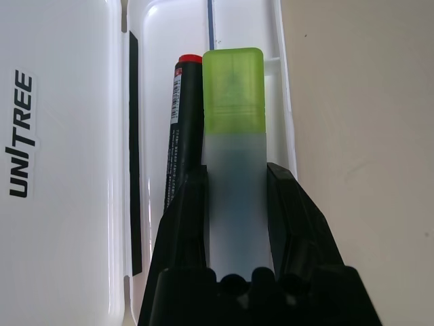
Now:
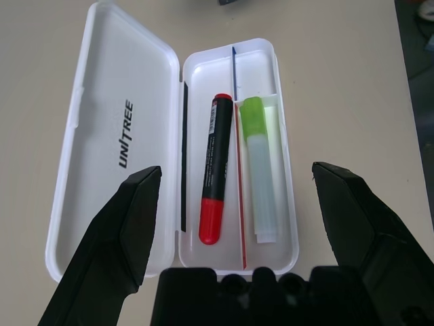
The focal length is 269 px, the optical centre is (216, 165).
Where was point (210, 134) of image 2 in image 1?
[172, 125]
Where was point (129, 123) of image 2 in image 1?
[26, 114]
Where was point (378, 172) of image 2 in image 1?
[430, 191]
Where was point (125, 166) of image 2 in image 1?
[25, 194]
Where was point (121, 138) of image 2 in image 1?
[10, 146]
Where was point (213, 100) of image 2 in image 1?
[177, 67]
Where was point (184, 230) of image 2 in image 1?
[137, 271]
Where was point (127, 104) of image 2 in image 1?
[20, 78]
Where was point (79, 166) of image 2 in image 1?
out of view
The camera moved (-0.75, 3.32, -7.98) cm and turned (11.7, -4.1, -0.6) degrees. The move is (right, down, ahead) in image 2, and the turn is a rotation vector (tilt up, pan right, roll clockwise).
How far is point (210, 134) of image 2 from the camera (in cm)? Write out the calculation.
In image 1: (172, 125)
Lens distortion: small
With the camera's turn undone = (172, 125) rotated by (-11.7, 4.1, 0.6) degrees = (192, 180)
Shift in y = 180 − 134 = 46 px
Pixels from centre = 180 − 165 = 15 px
Depth = (focal length × move down − pixels from centre × move ahead) ÷ shift = (269 × 3.32 − 15 × (-7.98)) ÷ 46 = (893.08 − (-119.7)) ÷ 46 = 1012.78 ÷ 46 = 22.0 cm
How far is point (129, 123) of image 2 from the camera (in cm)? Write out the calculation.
In image 1: (26, 114)
Lens distortion: small
With the camera's turn undone = (26, 114) rotated by (-11.7, 4.1, 0.6) degrees = (57, 169)
Shift in x = 57 − 129 = -72 px
Pixels from centre = 57 − 216 = -159 px
Depth = (focal length × move right − pixels from centre × move ahead) ÷ shift = (269 × (-0.75) − (-159) × (-7.98)) ÷ (-72) = (-201.75 − 1268.82) ÷ (-72) = -1470.57 ÷ (-72) = 20.4 cm
